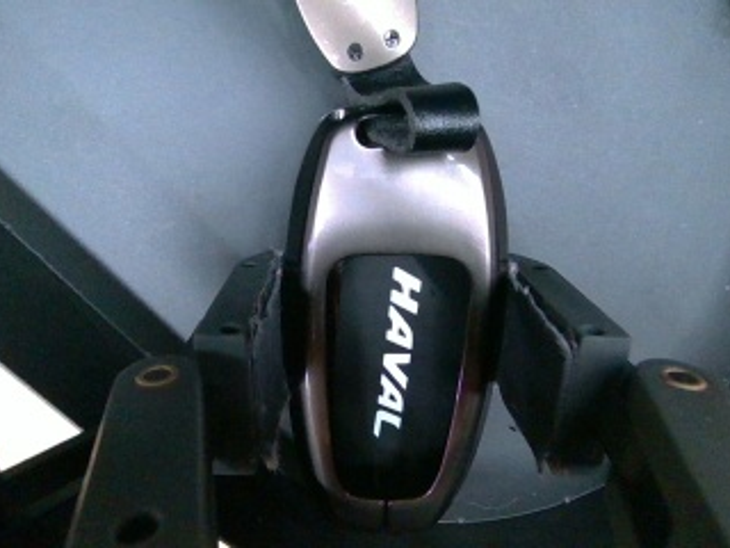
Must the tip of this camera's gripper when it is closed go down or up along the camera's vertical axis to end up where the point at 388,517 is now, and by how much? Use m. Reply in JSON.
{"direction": "down", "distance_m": 0.040}

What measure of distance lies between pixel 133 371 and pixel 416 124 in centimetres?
5.0

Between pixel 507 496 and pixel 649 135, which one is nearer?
pixel 649 135

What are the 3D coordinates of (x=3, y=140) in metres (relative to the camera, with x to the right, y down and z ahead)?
(-0.071, -0.026, 0.095)

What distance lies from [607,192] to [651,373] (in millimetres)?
58

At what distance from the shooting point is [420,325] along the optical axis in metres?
0.084

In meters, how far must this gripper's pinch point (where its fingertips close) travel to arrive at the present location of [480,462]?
0.053

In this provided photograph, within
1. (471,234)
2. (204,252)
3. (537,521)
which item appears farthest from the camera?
(537,521)

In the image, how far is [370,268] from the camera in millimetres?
81

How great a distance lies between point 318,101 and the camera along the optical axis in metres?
0.100

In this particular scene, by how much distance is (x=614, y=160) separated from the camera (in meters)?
0.111

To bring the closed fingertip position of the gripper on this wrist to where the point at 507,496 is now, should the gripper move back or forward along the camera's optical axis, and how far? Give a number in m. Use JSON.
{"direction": "forward", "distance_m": 0.021}

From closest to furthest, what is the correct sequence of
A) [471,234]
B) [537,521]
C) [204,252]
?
1. [471,234]
2. [204,252]
3. [537,521]

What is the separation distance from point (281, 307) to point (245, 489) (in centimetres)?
4.3

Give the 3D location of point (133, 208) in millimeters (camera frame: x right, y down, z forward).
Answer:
(-49, -14, 102)

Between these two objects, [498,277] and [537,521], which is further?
[537,521]

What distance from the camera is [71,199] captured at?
0.327ft

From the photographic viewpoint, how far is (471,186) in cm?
7.6

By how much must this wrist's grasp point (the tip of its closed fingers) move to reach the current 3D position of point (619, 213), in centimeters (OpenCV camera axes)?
(5.3, -2.0, 0.2)

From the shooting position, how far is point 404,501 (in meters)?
0.093

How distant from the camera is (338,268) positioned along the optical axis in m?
0.081

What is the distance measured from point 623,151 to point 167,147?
0.098 m

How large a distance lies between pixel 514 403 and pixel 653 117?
0.072 metres

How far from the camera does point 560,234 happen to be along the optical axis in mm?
114

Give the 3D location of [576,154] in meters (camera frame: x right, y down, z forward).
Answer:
(0.046, -0.026, 0.110)

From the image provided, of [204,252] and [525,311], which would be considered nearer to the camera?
[525,311]

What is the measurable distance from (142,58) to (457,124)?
0.065m
